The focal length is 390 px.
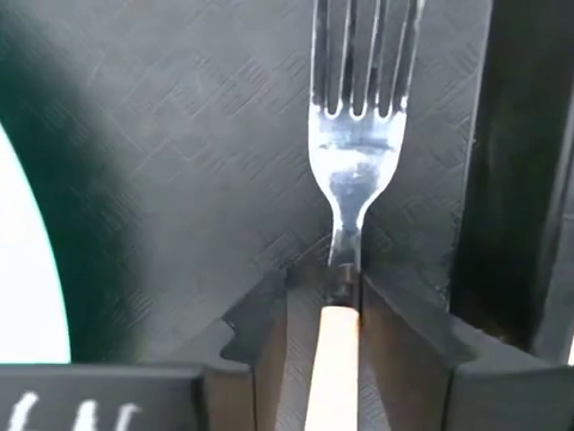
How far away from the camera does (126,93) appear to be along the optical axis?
0.359 ft

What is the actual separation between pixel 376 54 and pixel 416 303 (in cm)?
6.2

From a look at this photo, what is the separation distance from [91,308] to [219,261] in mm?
46

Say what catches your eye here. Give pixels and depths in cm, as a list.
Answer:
- fork (353, 145): 10.1 cm

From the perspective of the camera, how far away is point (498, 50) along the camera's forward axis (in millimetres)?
96

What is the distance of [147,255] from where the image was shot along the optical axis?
119mm

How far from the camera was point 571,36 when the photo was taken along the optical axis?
0.087 m

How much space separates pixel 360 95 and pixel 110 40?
0.231 feet

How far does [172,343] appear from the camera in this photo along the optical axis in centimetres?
12.5

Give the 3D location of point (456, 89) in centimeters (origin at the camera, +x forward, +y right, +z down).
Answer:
(9.9, 4.3, -3.2)

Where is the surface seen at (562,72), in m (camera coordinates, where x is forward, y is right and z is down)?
(0.089, 0.064, -0.033)

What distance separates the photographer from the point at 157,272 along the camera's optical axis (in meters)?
0.120

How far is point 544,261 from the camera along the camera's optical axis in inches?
3.84

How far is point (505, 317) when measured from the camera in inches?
4.15

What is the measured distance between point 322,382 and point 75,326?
8.4cm
